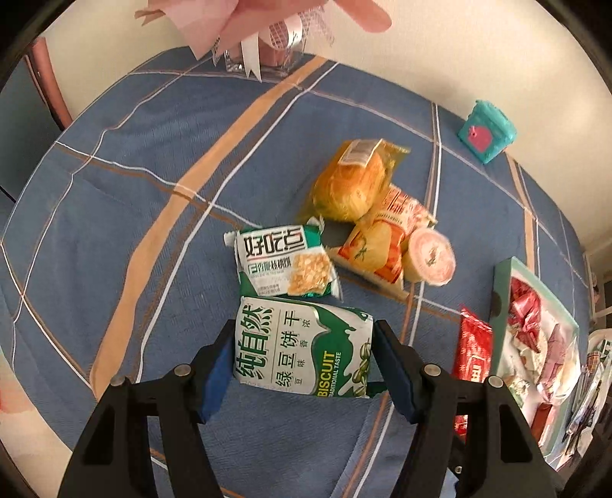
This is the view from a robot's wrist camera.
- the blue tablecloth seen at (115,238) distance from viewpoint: 16 centimetres.
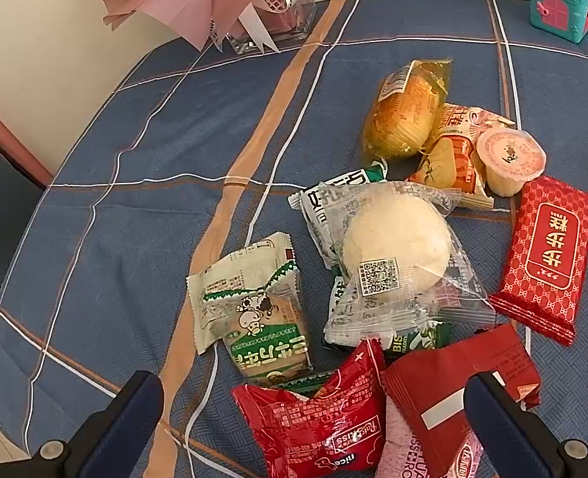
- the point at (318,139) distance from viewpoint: 30 centimetres.
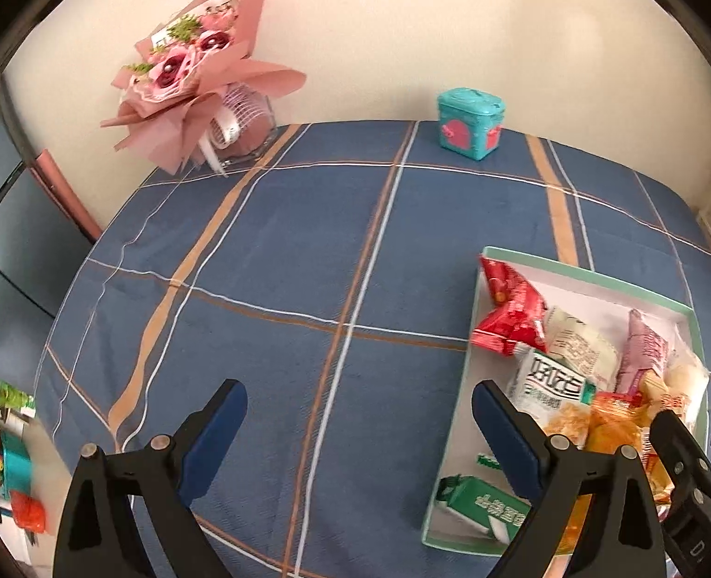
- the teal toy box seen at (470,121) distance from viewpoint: 30 centimetres.
